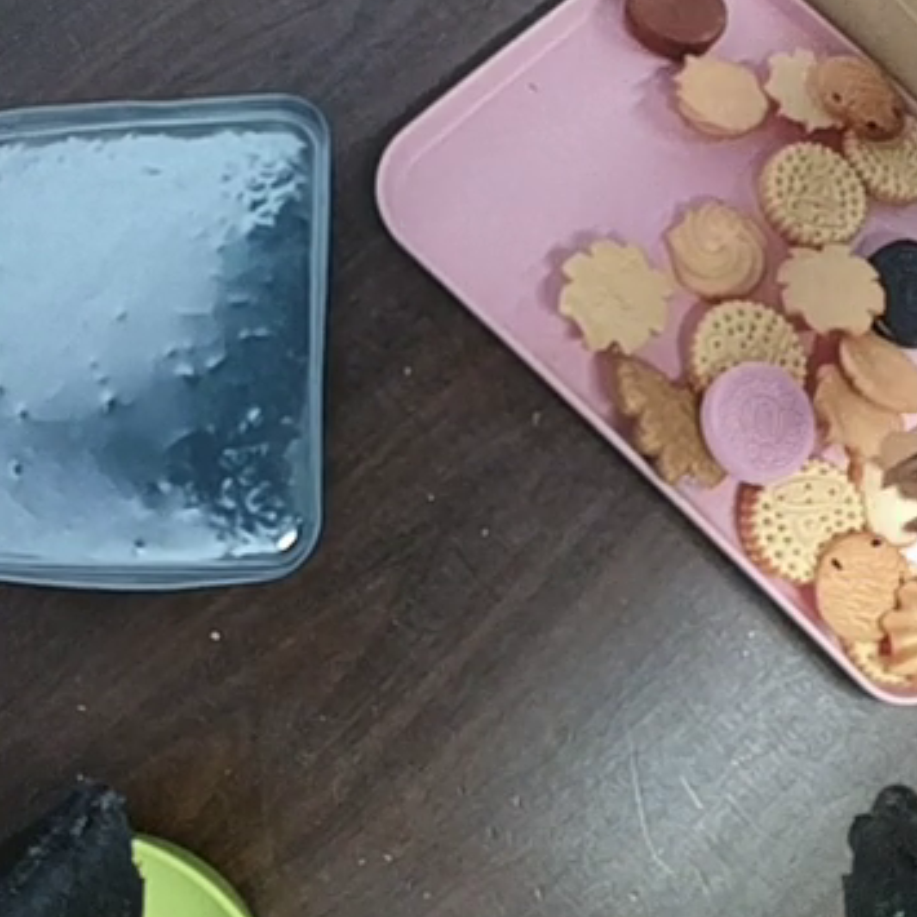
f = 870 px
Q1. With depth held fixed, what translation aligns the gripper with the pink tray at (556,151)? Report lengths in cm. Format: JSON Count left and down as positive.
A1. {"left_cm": -2.4, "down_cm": -3.8}

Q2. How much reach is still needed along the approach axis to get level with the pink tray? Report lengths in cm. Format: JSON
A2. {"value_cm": 28.6}

